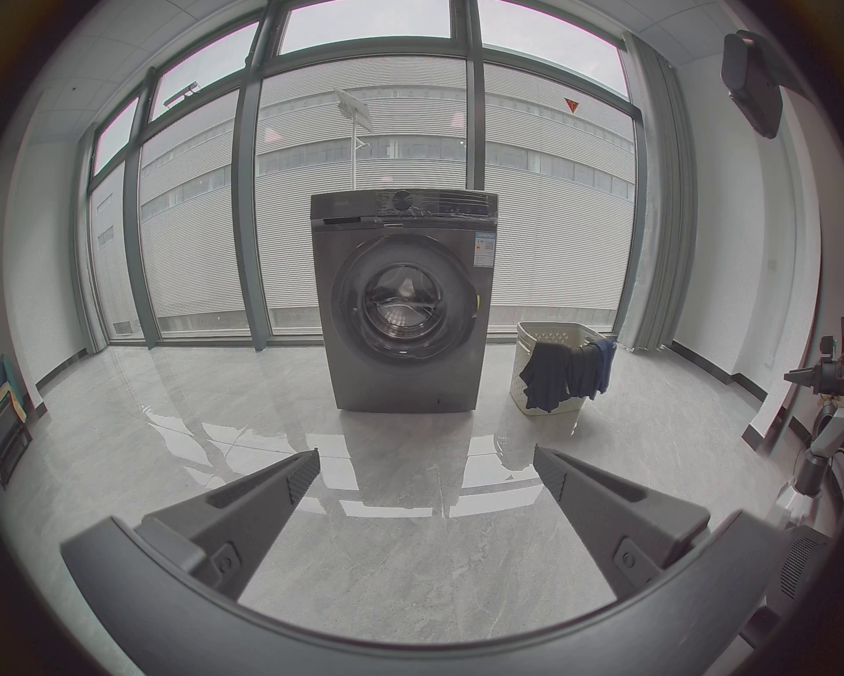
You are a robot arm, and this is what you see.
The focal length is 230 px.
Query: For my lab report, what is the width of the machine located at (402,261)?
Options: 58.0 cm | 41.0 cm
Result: 58.0 cm
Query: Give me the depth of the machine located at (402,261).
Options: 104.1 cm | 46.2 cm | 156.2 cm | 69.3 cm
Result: 69.3 cm
